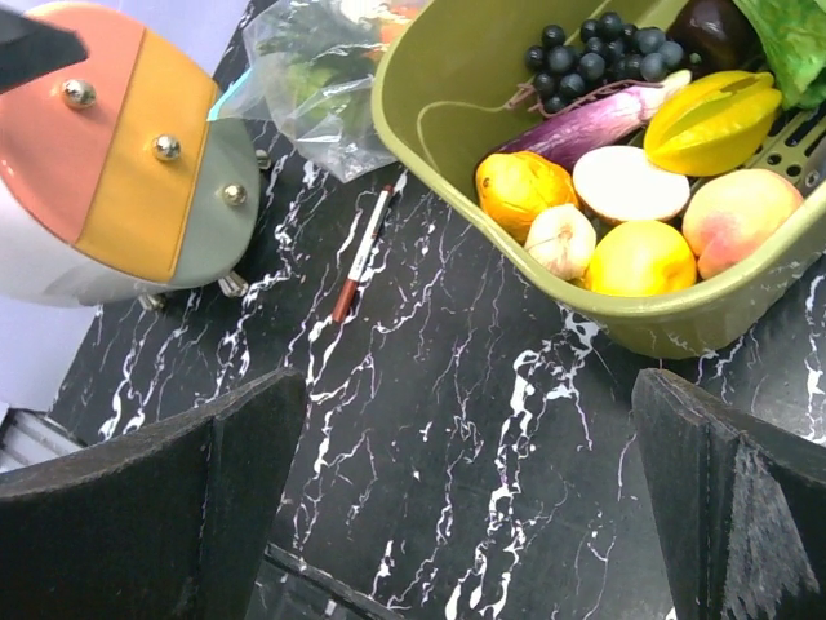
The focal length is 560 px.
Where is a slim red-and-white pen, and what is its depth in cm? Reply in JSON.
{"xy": [390, 193], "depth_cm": 54.5}
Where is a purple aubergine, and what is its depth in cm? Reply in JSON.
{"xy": [587, 128], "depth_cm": 40.7}
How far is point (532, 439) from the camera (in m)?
0.412
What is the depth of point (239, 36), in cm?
75.8
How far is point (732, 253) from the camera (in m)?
0.309
